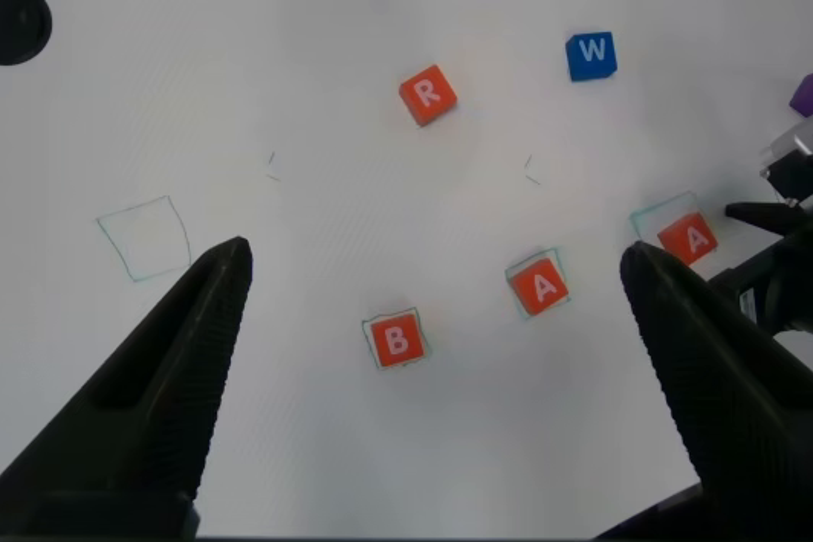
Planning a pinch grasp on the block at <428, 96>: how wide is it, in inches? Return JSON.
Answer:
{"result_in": 1.3}
